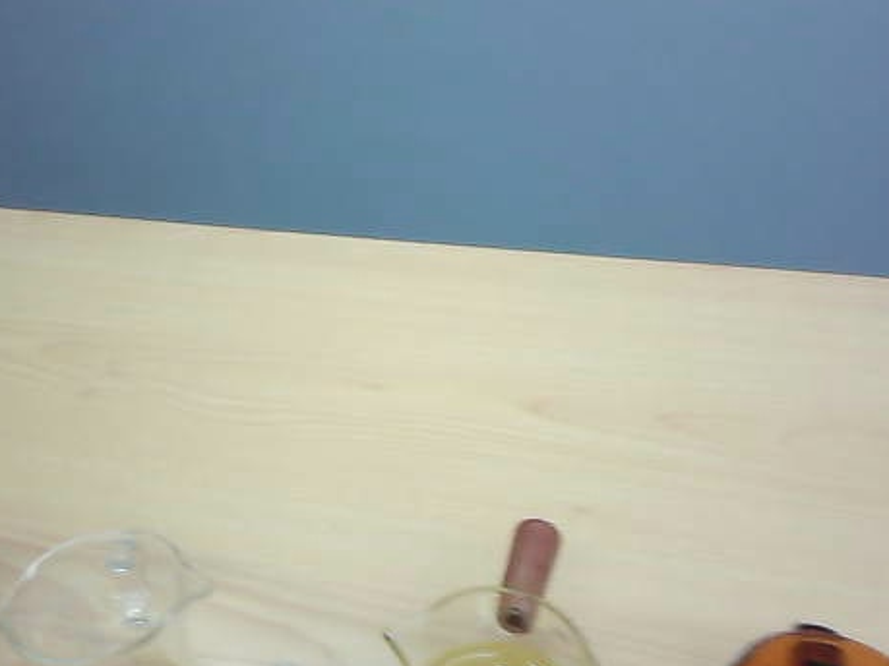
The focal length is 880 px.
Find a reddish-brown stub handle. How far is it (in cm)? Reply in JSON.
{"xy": [529, 570], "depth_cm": 32.4}
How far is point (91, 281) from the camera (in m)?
0.628
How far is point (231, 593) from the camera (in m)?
0.378
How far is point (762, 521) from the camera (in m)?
0.406
